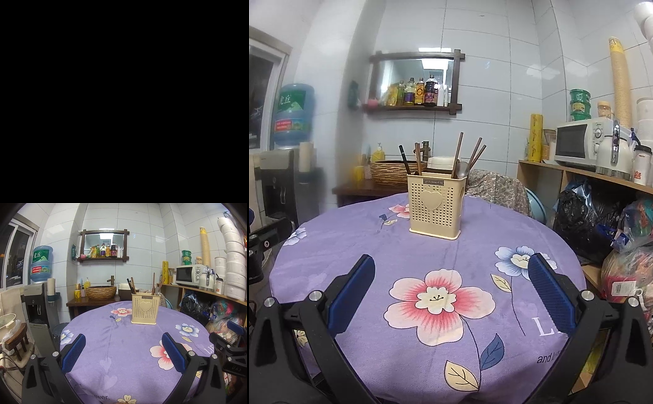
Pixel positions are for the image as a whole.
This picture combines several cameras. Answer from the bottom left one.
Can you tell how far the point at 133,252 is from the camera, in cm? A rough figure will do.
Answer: 132 centimetres
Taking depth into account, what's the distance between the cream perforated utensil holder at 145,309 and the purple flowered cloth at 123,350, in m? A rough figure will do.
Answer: 0.24 metres
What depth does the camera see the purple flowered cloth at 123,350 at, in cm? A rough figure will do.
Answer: 29 centimetres
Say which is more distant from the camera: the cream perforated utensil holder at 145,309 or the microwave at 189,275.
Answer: the microwave
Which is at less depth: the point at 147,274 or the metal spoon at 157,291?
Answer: the metal spoon at 157,291
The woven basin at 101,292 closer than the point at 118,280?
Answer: yes
